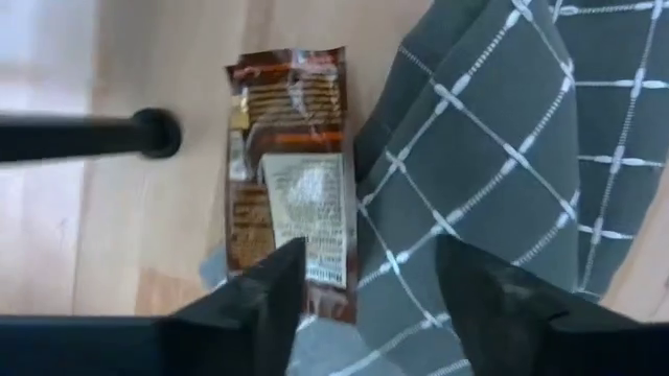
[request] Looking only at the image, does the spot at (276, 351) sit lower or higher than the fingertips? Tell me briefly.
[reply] The spot at (276, 351) is lower in the image.
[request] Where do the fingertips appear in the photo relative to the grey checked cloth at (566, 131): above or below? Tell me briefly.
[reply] The fingertips appear below the grey checked cloth at (566, 131) in the photo.
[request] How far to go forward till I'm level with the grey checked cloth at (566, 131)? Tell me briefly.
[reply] Still 4.3 cm.
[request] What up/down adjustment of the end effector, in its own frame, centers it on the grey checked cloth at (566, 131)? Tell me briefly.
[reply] Move the gripper 3.1 cm up.
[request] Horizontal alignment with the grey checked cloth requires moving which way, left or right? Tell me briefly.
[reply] Right, judging by the image.
